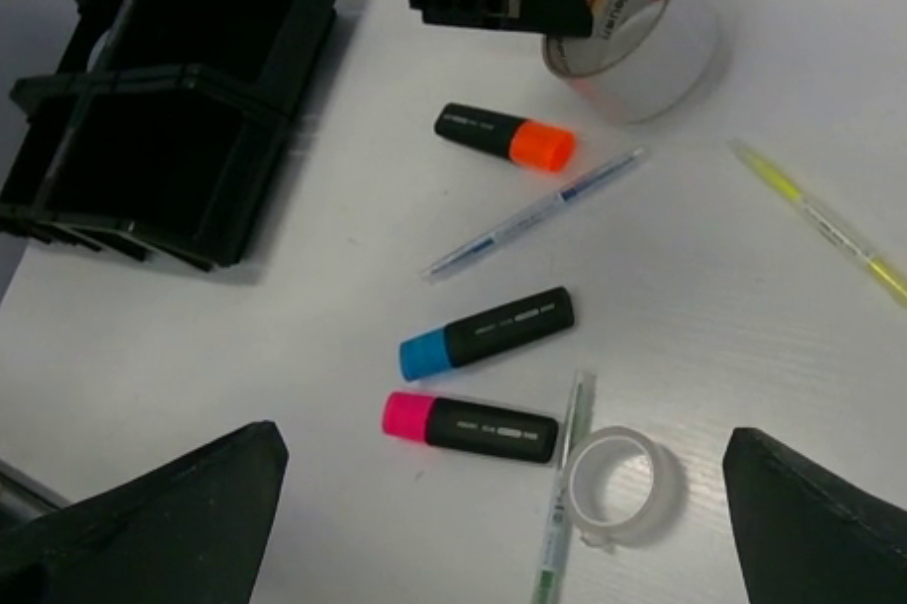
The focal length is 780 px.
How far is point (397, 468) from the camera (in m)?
0.44
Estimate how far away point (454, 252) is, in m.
0.47
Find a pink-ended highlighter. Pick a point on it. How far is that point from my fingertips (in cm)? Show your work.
Where the fingertips would meet: at (500, 443), depth ≈ 14.9 cm
Pink-ended highlighter: at (476, 430), depth ≈ 40.6 cm
Forward = object depth - fingertip depth = 40.6 - 14.9 = 25.7 cm
Right of the fingertips ≈ -2.3 cm
Down from the fingertips ≈ 2.6 cm
Straight-line distance = sqrt(forward^2 + right^2 + down^2) = sqrt(25.7^2 + (-2.3)^2 + 2.6^2) = 25.9 cm
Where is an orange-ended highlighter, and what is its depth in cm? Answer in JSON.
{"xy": [503, 133], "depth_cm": 46.2}
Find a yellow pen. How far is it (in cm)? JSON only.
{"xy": [850, 248], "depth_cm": 35.2}
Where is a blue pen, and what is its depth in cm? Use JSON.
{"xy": [533, 216], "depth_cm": 45.0}
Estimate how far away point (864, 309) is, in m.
0.34
